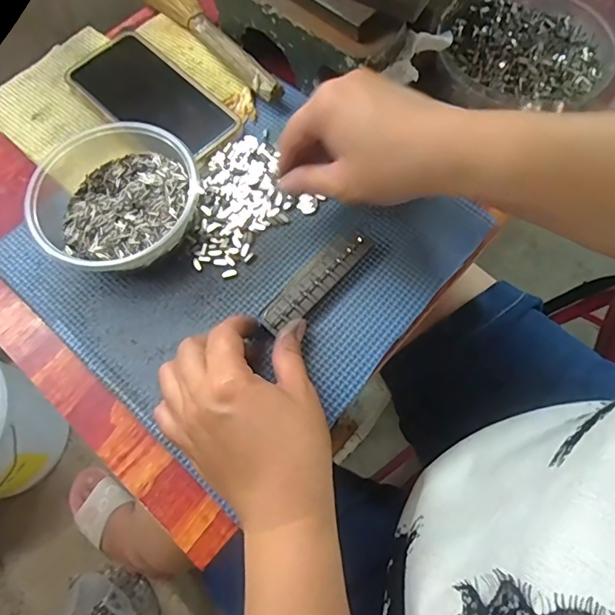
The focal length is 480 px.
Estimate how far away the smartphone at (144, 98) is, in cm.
39.6
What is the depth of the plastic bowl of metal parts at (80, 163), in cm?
34.4
